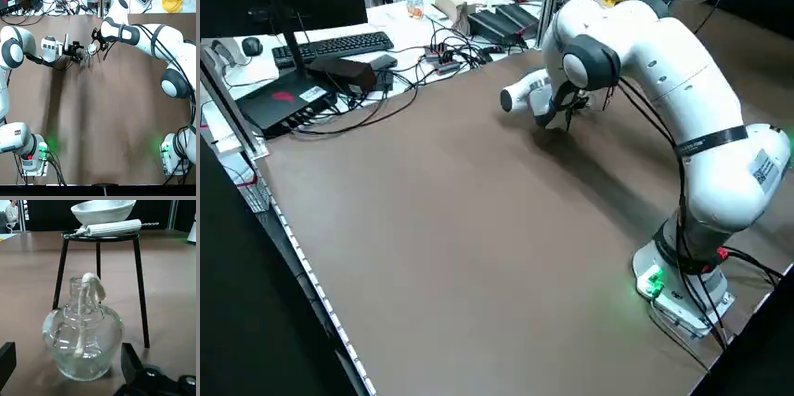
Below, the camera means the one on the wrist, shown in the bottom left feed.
Q: The crucible seen at <103, 213> left of the gripper?
A: no
Q: how do i move the hand so it points straight at the clay triangle seen at <113, 227>, left/right and up/down
Use a full sentence.
A: You point straight at the clay triangle seen at <113, 227> after moving 4.0 centimetres right and 10.3 centimetres up.
Q: How far does the TCP still need to travel forward to reach the level of the clay triangle seen at <113, 227>? Use a full sentence.
A: Looking down the gripper's axis, the fingertips are behind the clay triangle seen at <113, 227> by 2.8 centimetres.
Q: Can you tell how far the crucible seen at <103, 213> is from the camera? Tell me briefly.
A: The crucible seen at <103, 213> sits 16.6 centimetres from the camera.
